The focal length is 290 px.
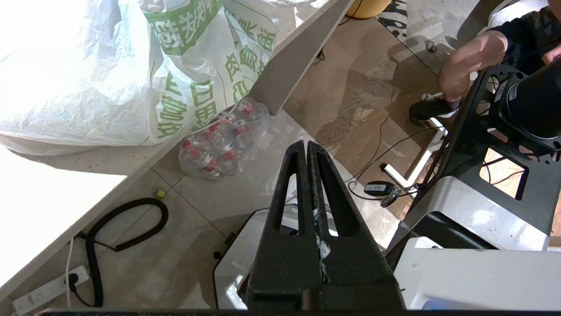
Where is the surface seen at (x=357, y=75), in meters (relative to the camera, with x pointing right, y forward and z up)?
(0.409, 1.484, 0.443)

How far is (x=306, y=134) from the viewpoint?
52.70 inches

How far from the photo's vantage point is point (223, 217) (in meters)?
1.153

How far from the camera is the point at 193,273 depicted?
1076 mm

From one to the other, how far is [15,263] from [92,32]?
0.251 meters

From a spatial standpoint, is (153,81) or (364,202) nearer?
(153,81)

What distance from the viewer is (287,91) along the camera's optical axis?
1125 millimetres

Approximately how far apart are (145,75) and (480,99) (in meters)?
0.428

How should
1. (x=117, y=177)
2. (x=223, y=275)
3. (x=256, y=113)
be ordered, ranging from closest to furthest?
(x=117, y=177) < (x=223, y=275) < (x=256, y=113)

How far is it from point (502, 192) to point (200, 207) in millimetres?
993

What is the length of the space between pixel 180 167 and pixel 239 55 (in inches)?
36.28

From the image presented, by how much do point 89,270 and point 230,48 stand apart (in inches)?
41.31

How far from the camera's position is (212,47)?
0.879ft

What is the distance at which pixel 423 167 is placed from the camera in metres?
1.425

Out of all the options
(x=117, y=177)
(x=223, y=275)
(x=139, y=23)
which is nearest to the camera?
(x=139, y=23)

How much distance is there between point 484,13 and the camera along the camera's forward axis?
5.850 feet

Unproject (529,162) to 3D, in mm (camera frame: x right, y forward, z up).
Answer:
(332, 374, -3)

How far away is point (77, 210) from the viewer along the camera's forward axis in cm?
31.9

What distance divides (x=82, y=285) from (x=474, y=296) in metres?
1.170

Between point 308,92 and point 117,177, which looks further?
point 308,92

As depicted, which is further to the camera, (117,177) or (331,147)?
(331,147)

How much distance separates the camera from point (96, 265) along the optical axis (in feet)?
3.252

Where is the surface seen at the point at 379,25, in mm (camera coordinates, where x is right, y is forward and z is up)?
(559, 1588, 754)
